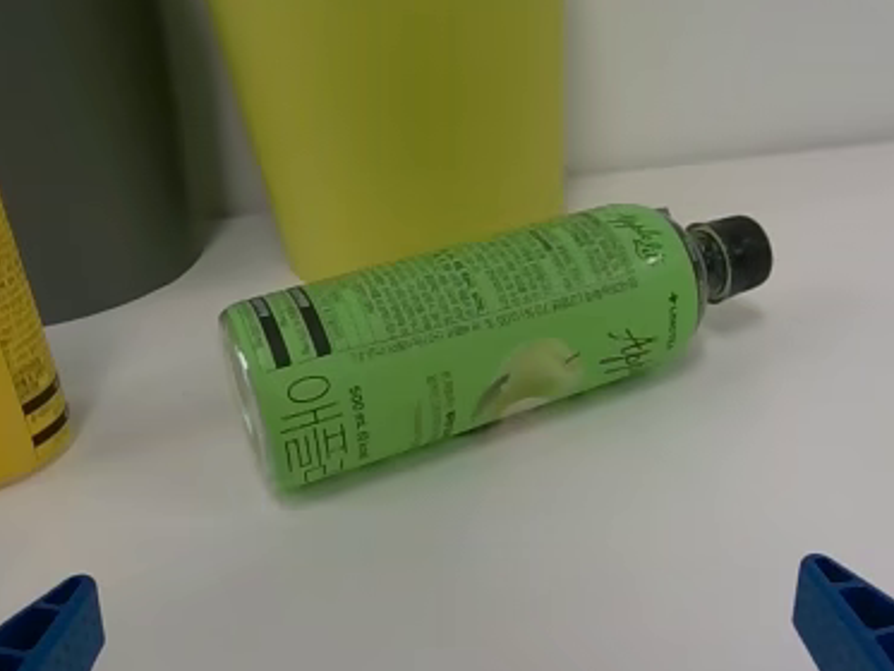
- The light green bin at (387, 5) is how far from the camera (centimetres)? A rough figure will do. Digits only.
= 41
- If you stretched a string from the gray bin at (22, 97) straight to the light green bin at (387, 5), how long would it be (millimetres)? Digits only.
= 181
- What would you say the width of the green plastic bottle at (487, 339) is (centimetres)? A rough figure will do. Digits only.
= 6
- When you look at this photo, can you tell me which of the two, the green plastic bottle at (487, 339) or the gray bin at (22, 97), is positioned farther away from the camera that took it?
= gray bin
